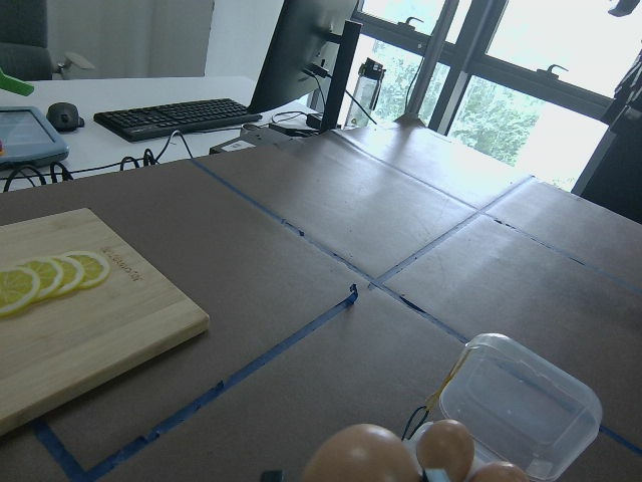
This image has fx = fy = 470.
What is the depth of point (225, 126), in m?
1.244
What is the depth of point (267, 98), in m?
0.990
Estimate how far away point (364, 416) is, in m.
0.432
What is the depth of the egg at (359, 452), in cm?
15.5
